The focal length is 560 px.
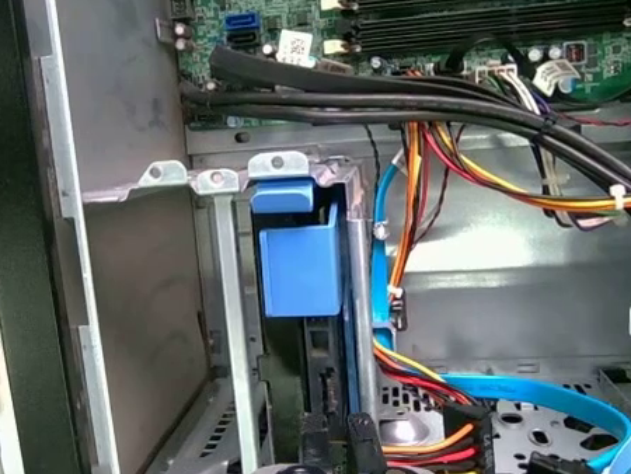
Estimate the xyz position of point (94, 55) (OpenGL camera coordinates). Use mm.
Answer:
(-87, 71, -213)

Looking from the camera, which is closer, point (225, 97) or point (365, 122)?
point (365, 122)

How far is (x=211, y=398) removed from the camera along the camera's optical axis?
29.0 centimetres

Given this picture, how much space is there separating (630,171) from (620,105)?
86 millimetres

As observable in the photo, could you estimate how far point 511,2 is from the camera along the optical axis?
265 mm

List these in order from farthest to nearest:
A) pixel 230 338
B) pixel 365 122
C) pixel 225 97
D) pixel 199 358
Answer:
pixel 199 358 > pixel 225 97 > pixel 365 122 > pixel 230 338

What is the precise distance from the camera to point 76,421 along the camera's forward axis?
16.1 centimetres

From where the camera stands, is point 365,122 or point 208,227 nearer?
point 365,122

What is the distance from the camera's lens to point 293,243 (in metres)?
0.158

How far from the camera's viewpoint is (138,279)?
24.1 centimetres

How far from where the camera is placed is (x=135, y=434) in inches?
8.54

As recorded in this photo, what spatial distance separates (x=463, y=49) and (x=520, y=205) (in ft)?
0.301

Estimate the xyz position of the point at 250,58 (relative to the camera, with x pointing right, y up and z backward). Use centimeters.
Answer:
(-2.7, 7.3, -22.5)

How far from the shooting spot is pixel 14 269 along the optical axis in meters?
0.152

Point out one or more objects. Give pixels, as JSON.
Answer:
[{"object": "blue flat cable", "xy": [543, 397]}]

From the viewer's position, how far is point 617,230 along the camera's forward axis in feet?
0.978

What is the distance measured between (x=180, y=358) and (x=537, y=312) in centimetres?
19.5

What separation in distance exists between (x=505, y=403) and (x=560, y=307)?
0.209 feet
